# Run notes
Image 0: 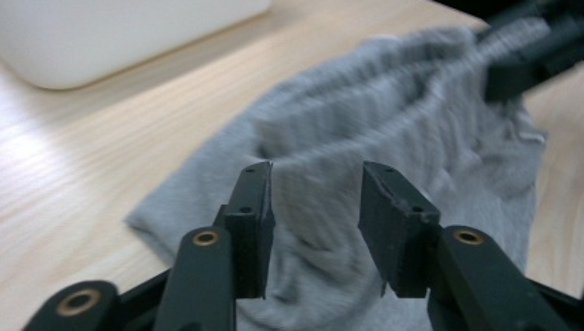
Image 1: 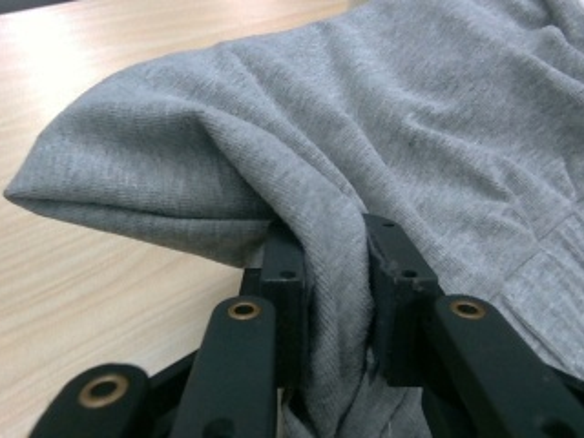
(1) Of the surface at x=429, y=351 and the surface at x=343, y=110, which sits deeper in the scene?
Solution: The surface at x=343, y=110, by depth.
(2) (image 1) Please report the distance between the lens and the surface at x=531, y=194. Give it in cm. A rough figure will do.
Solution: Roughly 13 centimeters from the viewpoint.
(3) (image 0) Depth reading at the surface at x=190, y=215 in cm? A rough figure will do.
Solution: The depth is 17 centimeters.
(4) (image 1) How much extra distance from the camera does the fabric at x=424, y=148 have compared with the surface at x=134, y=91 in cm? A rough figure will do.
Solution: That's about 3 centimeters.
